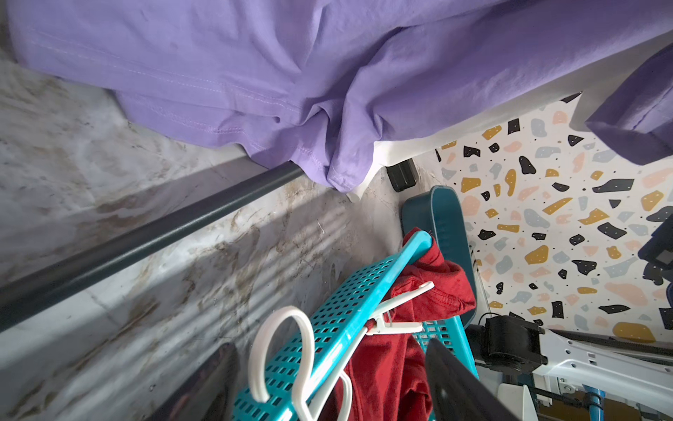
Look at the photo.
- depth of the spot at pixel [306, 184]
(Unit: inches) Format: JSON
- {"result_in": 11.6}
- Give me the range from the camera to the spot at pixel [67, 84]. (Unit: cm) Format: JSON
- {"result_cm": 15.9}
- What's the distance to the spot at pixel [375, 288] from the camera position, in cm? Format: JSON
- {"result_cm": 20.0}
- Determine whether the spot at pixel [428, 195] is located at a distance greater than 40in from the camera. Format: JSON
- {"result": false}
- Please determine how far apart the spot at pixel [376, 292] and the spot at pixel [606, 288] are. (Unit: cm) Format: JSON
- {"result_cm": 76.2}
